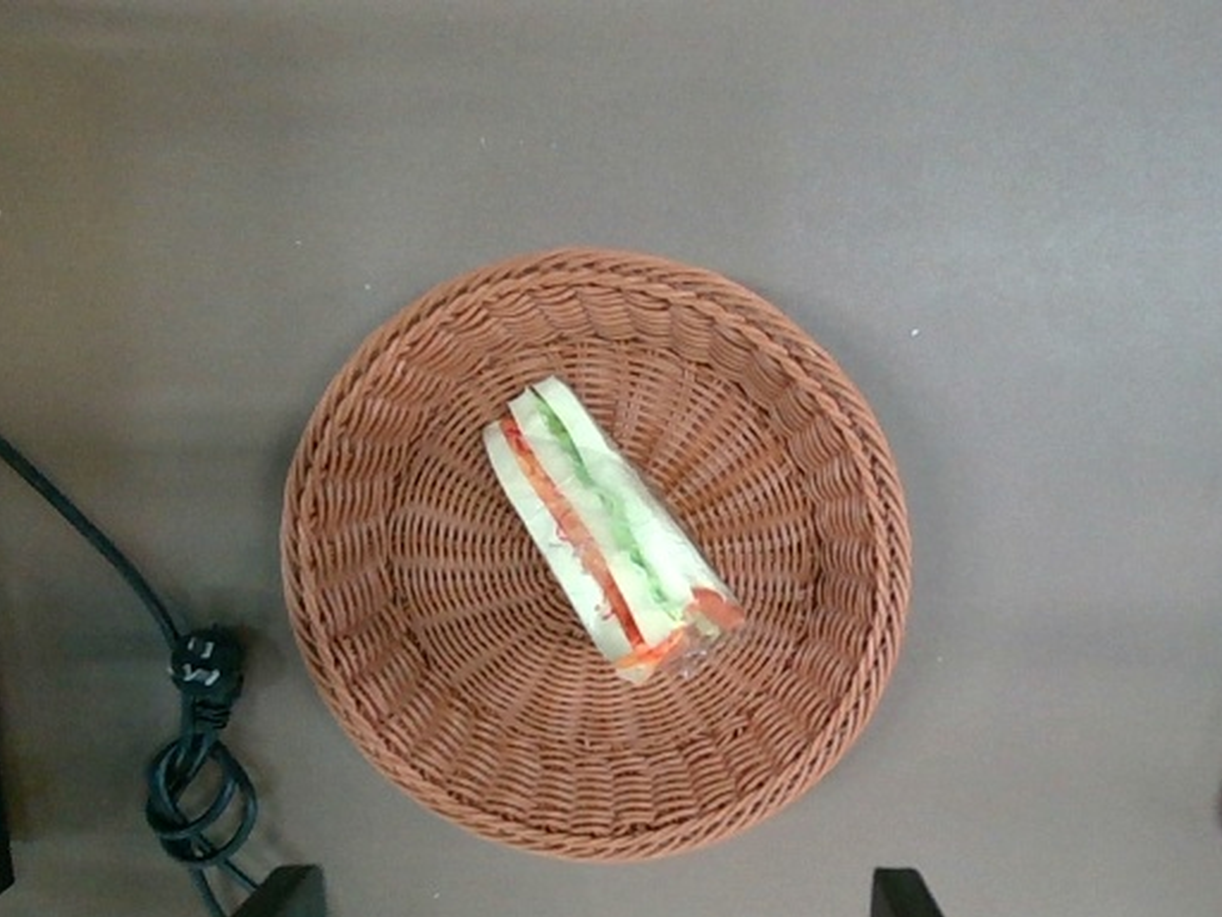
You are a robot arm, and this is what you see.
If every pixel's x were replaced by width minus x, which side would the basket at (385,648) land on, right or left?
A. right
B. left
A.
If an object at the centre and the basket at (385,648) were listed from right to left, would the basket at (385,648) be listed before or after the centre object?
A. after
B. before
A.
